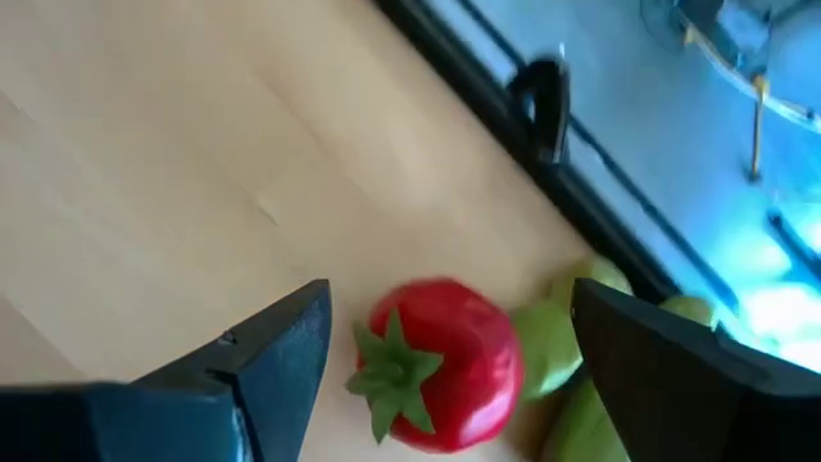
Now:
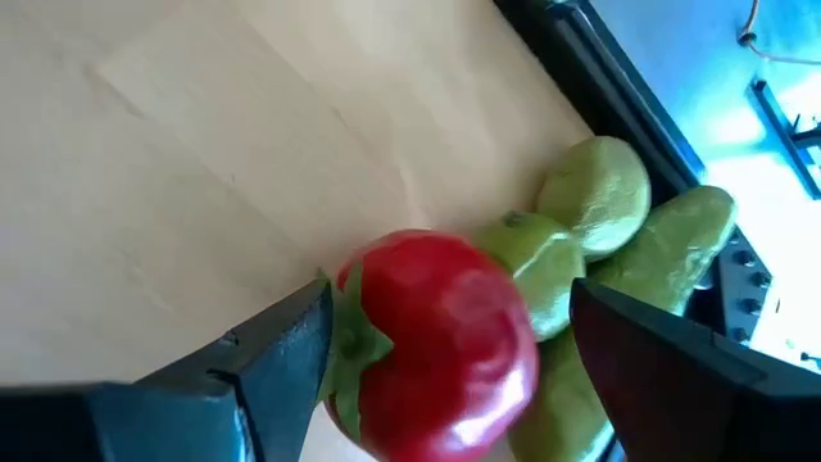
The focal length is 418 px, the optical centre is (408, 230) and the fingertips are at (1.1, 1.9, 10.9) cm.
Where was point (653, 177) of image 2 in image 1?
[637, 288]
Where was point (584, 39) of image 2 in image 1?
[581, 187]
